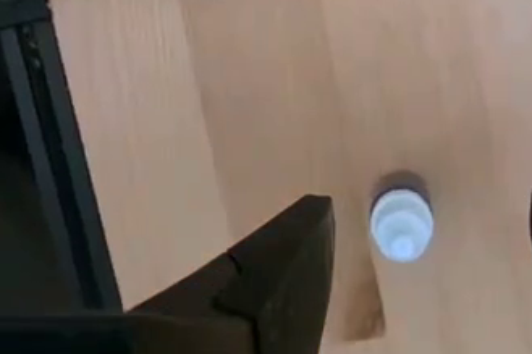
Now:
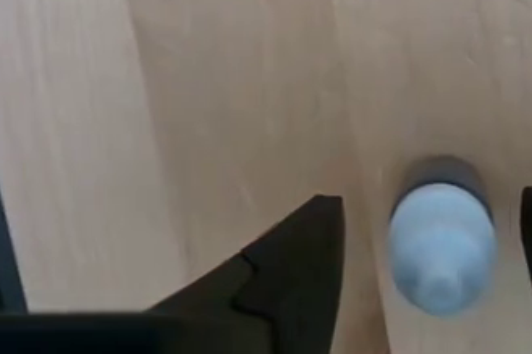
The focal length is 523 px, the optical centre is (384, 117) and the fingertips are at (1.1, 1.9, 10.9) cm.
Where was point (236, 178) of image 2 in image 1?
[270, 184]
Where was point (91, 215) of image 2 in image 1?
[164, 210]
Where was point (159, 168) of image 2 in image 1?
[215, 179]
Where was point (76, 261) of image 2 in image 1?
[152, 241]
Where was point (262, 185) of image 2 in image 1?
[287, 186]
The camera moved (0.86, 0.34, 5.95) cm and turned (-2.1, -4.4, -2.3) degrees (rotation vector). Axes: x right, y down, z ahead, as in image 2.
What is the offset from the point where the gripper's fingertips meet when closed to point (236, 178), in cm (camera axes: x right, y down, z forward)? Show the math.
Same point in image 1: (270, 184)
Lens distortion: small
With the camera's turn undone = (270, 184) rotated by (2.1, 4.4, 2.3) degrees = (310, 160)
Disparity in x = 310 - 236 = 74 px
Pixels from centre = 310 - 384 = -74 px
Depth = (focal length · move right - pixels from centre · move ahead) / disparity = (523 · 0.86 - (-74) · 5.95) / 74 = (449.78 - (-440.3)) / 74 = 890.08 / 74 = 12.0 cm
Right of the camera = (x - centre x) · depth / focal length = (236 - 384) · 12.0 / 523 = -3.4 cm
Down from the camera = (y - centre y) · depth / focal length = (178 - 117) · 12.0 / 523 = 1.4 cm
From the fingertips = (right, down, depth) - fingertips = (-3.4, 1.4, 12.0) - (1.1, 1.9, 10.9) = (-4.5, -0.5, 1.1) cm
Between the fingers? maybe
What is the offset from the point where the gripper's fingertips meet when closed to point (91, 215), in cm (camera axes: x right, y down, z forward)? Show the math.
Same point in image 1: (164, 210)
Lens distortion: small
With the camera's turn undone = (164, 210) rotated by (2.1, 4.4, 2.3) degrees = (208, 180)
Disparity in x = 208 - 91 = 117 px
Pixels from centre = 208 - 384 = -176 px
Depth = (focal length · move right - pixels from centre · move ahead) / disparity = (523 · 0.86 - (-176) · 5.95) / 117 = (449.78 - (-1047.2)) / 117 = 1496.98 / 117 = 12.8 cm
Right of the camera = (x - centre x) · depth / focal length = (91 - 384) · 12.8 / 523 = -7.2 cm
Down from the camera = (y - centre y) · depth / focal length = (215 - 117) · 12.8 / 523 = 2.4 cm
From the fingertips = (right, down, depth) - fingertips = (-7.2, 2.4, 12.8) - (1.1, 1.9, 10.9) = (-8.3, 0.5, 1.9) cm
Between the fingers? no
